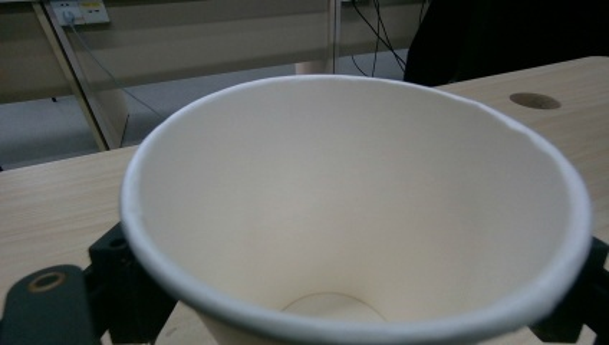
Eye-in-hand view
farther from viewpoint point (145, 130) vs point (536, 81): point (145, 130)
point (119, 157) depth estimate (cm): 27
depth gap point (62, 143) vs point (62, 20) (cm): 53
